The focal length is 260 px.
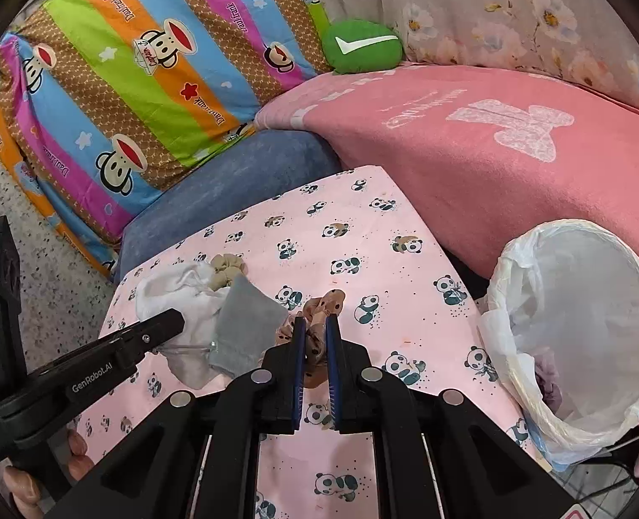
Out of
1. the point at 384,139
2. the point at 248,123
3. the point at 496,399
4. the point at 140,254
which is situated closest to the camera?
the point at 496,399

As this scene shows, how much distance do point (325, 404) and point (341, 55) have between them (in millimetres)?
1233

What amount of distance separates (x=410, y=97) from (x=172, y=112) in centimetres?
76.6

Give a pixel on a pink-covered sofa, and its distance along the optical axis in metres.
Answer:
(505, 169), 0.275 metres

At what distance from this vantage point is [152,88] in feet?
2.01

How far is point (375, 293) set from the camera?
0.863 ft

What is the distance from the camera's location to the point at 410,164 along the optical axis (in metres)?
0.44

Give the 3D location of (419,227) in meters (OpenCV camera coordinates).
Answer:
(0.122, -0.040, 0.301)

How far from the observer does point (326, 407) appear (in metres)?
0.20

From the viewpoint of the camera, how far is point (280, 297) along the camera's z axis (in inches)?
11.99

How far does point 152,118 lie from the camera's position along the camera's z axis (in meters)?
0.67

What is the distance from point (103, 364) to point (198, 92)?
972mm

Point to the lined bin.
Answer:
[569, 317]

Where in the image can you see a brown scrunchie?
(322, 313)

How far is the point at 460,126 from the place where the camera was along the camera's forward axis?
34.5 centimetres

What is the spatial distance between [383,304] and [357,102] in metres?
0.57

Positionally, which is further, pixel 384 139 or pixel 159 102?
pixel 159 102

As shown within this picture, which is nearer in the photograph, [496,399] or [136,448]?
[136,448]

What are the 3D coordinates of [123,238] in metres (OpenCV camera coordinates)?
(-0.753, -0.084, 0.796)

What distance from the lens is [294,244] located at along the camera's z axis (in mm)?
357
